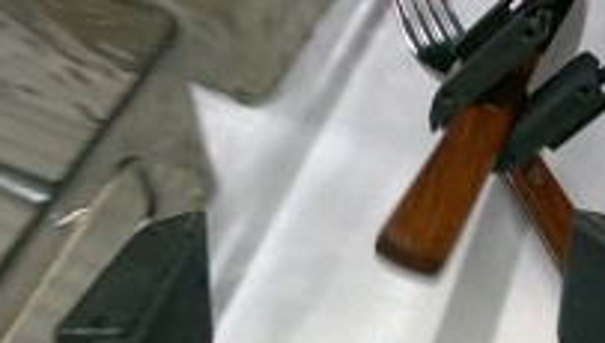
sensor-to-point at (534,76) distance ... 180 millimetres
the point at (96,150) distance from lens ... 154 millimetres
the point at (138,129) to the fork @ (436,52) straight line ... 139 millimetres
the fork @ (436,52) z-depth ... 262 millimetres
closest between the point at (308,219) and the point at (138,129) ... The point at (138,129)
the point at (561,7) depth estimate ... 164 millimetres
the point at (308,219) distance from the point at (99,10) ... 94 millimetres
the point at (73,255) range from camera ... 160 millimetres
